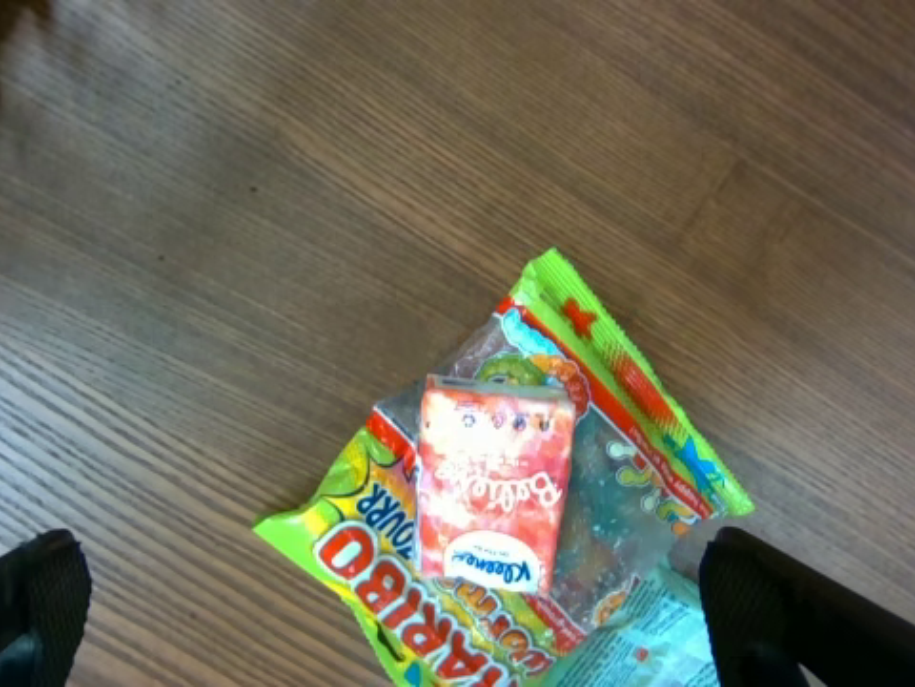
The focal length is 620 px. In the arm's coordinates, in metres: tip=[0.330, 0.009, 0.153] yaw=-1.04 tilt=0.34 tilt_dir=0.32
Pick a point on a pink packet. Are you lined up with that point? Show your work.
Pink packet: pixel (496, 432)
Going straight down, the gripper lands at: (368, 375)
Offset right in the picture ≈ 0.042 m
Offset up in the picture ≈ -0.010 m
Picture right, in the arm's axes = (cos(yaw), sin(yaw)) = (cos(-1.04), sin(-1.04)) = (0.506, -0.862)
Picture up, in the arm's axes = (-sin(yaw), cos(yaw)) = (0.862, 0.506)
Move = offset right × picture right + offset up × picture up = 0.042 × (0.506, -0.862) + (-0.010) × (0.862, 0.506) = (0.013, -0.041) m
New position = tip + move = (0.330, 0.009) + (0.013, -0.041) = (0.343, -0.032) m
Length of the move = √(0.013² + (-0.041)²) = 0.043 m
Lined up (within 0.02 m)? 0.043 ≥ 0.02, so no
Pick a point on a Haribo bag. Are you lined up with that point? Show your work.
Haribo bag: pixel (458, 632)
Going straight down, the gripper lands at: (368, 375)
Offset right in the picture ≈ 0.037 m
Offset up in the picture ≈ -0.101 m
Picture right, in the arm's axes = (cos(yaw), sin(yaw)) = (cos(-1.04), sin(-1.04)) = (0.506, -0.862)
Picture up, in the arm's axes = (-sin(yaw), cos(yaw)) = (0.862, 0.506)
Move = offset right × picture right + offset up × picture up = 0.037 × (0.506, -0.862) + (-0.101) × (0.862, 0.506) = (-0.068, -0.083) m
New position = tip + move = (0.330, 0.009) + (-0.068, -0.083) = (0.262, -0.074) m
Length of the move = √((-0.068)² + (-0.083)²) = 0.107 m
Lined up (within 0.02 m)? 0.107 ≥ 0.02, so no
